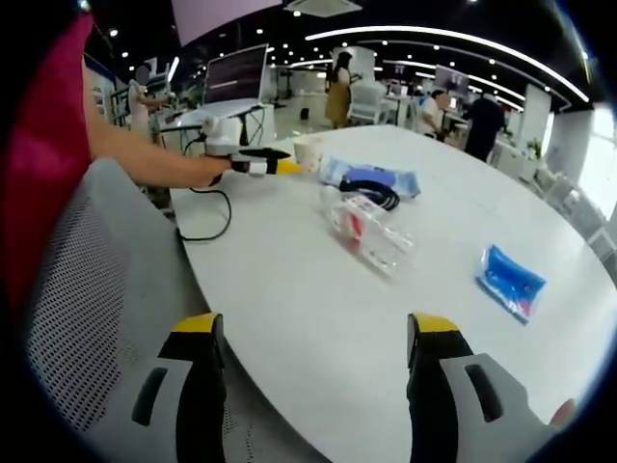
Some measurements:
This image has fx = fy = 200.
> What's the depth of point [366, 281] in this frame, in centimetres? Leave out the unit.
23.7
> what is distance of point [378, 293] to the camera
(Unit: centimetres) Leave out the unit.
22.3
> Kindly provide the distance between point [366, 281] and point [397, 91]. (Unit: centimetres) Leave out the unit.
370.7
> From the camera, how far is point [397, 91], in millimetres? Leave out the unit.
2710
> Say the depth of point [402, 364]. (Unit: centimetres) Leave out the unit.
15.4
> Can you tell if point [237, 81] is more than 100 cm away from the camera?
No
